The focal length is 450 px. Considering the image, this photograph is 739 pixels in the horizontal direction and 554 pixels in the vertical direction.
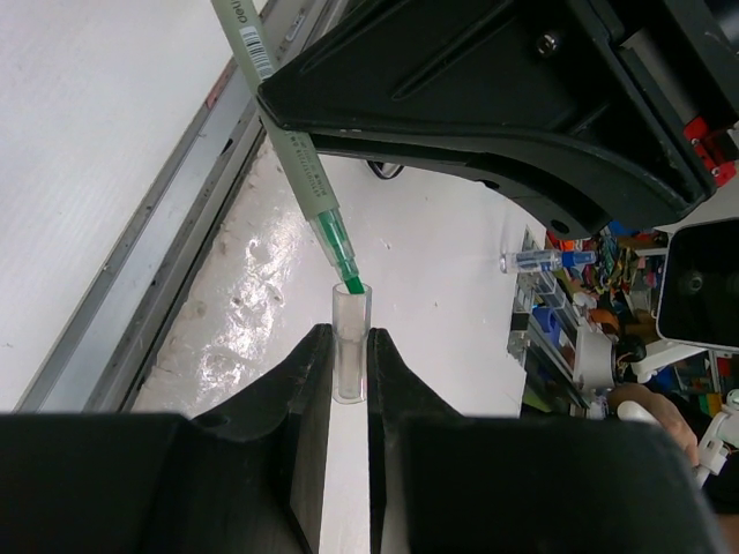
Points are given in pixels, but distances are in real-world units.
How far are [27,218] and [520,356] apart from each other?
67.6 cm

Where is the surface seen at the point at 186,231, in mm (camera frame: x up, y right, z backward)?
(36, -121, -306)

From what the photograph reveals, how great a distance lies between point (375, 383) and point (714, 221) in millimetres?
133

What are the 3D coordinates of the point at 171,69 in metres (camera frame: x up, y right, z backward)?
(0.138, -0.125, -0.288)

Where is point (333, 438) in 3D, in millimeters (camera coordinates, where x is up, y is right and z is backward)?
(-133, -27, -390)

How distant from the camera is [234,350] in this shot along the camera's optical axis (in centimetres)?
31.5

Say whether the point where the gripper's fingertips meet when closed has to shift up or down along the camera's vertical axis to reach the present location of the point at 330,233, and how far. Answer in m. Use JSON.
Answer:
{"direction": "up", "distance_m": 0.031}

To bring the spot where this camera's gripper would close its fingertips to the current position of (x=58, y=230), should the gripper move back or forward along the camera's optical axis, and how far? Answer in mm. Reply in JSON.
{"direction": "forward", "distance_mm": 85}

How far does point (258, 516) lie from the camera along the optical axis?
0.059m

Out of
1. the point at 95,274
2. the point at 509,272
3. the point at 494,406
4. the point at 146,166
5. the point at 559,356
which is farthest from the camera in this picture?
the point at 559,356

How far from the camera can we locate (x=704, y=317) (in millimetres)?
149

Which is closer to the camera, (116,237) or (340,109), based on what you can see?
(340,109)

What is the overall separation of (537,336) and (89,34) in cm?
70.1

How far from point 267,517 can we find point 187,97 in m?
0.301

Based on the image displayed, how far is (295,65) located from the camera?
123mm

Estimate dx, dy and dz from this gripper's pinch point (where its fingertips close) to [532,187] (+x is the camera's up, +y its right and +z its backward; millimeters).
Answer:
(50, 64, -7)

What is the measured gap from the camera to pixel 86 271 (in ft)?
0.802

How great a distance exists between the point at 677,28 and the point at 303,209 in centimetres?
10.9

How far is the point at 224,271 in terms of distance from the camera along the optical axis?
31.3 cm

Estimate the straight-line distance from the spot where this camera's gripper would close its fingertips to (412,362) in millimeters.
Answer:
353

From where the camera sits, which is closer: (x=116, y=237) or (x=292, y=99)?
(x=292, y=99)

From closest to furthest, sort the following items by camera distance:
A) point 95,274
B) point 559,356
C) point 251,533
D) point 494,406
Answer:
point 251,533 → point 95,274 → point 494,406 → point 559,356

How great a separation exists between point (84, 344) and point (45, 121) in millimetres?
121

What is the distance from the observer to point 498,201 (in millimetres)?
697

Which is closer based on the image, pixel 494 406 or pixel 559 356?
pixel 494 406

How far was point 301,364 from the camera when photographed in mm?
105

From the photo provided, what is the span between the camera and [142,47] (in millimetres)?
273
